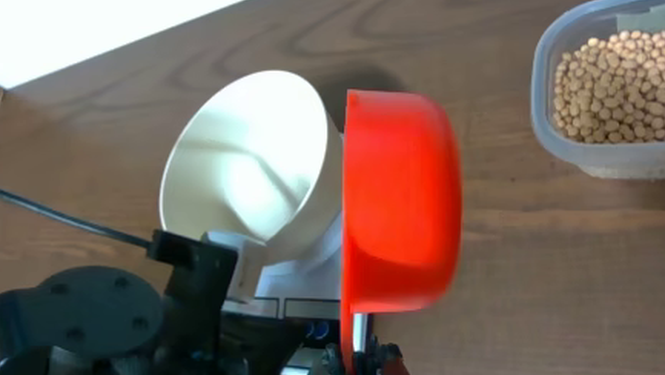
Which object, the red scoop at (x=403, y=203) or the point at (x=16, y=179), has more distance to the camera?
the point at (x=16, y=179)
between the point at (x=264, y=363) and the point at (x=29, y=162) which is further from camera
the point at (x=29, y=162)
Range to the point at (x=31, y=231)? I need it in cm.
73 centimeters
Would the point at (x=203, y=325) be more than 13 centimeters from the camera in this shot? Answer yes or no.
yes
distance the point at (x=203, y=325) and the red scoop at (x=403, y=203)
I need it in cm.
25 centimeters
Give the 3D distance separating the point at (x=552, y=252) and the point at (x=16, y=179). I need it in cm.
82 centimeters
